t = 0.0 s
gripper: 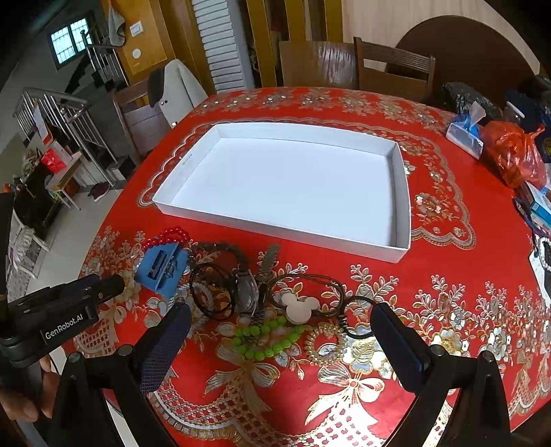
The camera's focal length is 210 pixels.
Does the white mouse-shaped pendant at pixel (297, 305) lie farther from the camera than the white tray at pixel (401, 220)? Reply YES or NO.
NO
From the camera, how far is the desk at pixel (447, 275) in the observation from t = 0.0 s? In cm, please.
19.6 cm
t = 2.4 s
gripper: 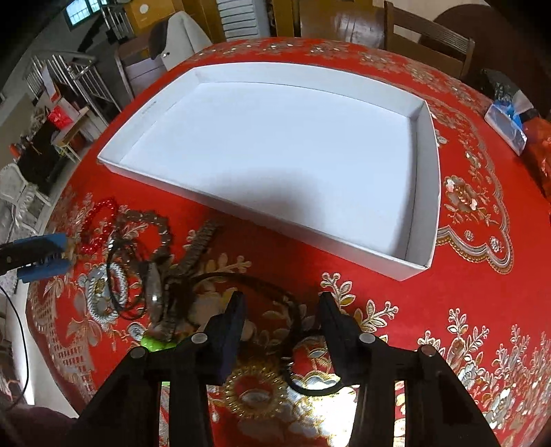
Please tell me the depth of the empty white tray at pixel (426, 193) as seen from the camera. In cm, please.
12.9 cm
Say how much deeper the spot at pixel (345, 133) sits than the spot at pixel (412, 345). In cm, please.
6.7 cm
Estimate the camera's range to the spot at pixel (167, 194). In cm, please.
17.1 cm
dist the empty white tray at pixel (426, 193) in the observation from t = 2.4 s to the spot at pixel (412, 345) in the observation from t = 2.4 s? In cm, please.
11.0 cm
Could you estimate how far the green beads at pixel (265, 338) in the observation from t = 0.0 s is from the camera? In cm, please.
19.1 cm
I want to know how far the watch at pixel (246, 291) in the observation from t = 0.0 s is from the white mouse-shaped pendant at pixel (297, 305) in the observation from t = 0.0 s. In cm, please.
5.0 cm
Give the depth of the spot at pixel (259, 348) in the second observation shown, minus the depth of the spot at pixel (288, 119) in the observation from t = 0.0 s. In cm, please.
-27.7 cm
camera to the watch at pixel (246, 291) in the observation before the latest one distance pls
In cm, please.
19.8 cm
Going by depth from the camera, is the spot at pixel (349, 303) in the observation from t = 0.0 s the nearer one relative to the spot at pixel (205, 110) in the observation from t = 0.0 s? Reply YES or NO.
YES
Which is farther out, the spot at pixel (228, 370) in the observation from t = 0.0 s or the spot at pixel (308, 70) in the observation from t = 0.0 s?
The spot at pixel (308, 70) in the observation from t = 0.0 s
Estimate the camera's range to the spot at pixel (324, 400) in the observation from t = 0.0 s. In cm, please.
15.4 cm
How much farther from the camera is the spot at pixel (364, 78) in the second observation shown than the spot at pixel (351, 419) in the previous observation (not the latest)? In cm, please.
2.7 cm
